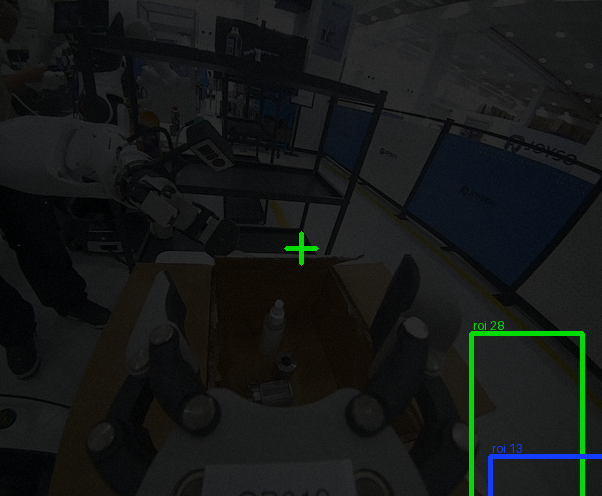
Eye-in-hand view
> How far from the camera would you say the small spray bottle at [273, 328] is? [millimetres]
389 mm
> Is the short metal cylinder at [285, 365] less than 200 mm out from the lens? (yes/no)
No
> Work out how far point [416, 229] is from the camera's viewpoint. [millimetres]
2576 mm
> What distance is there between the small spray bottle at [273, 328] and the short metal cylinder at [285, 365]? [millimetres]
72 mm
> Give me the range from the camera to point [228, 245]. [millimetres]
323 mm
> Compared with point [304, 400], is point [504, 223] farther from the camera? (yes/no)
Yes
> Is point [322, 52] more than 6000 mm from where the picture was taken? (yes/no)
No
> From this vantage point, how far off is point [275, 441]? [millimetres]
56 mm
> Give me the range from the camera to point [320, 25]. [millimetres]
2538 mm
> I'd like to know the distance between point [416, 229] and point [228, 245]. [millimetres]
2728 mm
